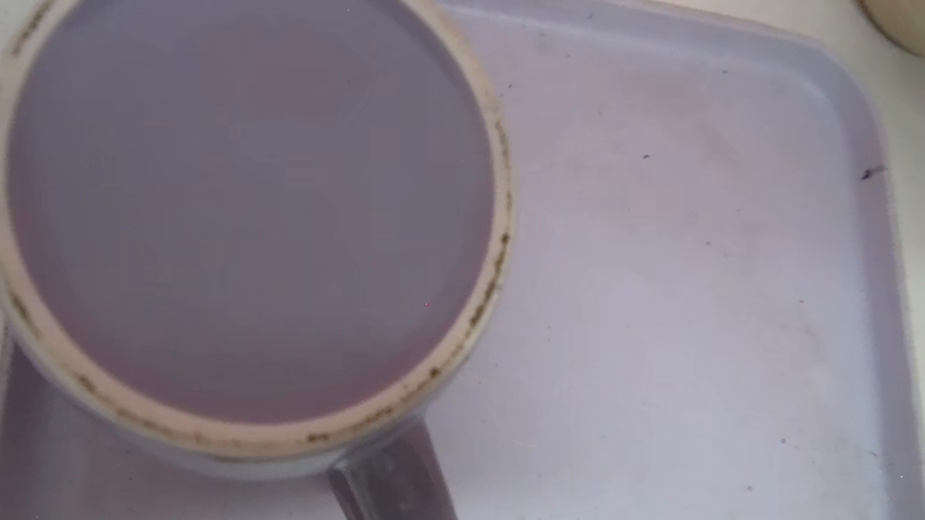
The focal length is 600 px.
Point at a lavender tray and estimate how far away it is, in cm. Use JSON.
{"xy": [699, 402], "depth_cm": 18.9}
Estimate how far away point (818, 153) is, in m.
0.22
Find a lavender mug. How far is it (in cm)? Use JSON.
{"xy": [250, 171], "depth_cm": 8.6}
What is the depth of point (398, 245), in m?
0.09
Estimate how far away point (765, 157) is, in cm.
21.2
